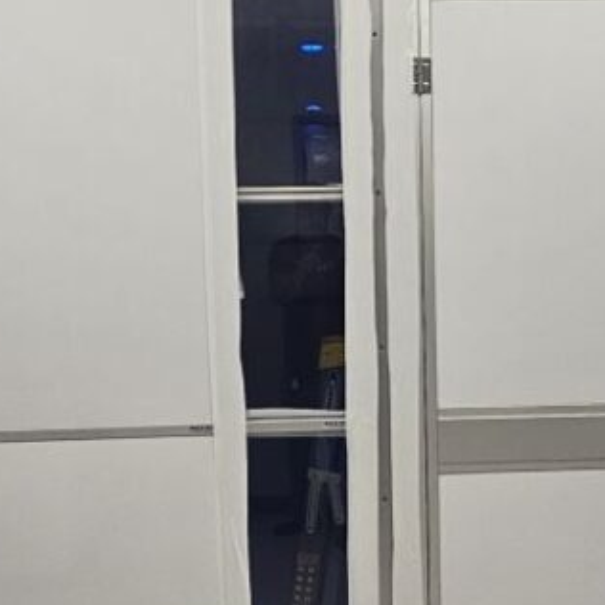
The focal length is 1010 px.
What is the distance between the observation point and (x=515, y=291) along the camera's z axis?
7.65 feet

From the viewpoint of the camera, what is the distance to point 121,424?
2195mm

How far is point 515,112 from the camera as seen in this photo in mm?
2311

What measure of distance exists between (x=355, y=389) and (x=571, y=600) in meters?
0.72

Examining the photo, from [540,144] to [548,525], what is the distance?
87 centimetres

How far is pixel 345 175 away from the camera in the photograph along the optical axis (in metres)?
2.27

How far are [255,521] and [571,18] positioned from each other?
4.33ft

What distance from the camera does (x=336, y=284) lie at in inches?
90.8

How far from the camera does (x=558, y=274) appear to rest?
234cm

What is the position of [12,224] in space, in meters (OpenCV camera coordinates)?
(-0.63, -0.17, 2.15)

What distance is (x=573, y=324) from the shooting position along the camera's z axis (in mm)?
2354

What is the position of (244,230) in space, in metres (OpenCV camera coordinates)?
(-0.13, -0.16, 2.28)

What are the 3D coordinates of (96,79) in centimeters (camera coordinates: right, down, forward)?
(-44, -47, 216)

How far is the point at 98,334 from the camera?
2184 millimetres

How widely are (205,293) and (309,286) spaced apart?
0.81 feet

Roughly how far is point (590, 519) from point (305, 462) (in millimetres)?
673

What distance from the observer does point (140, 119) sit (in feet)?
7.15

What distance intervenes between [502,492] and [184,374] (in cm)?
78
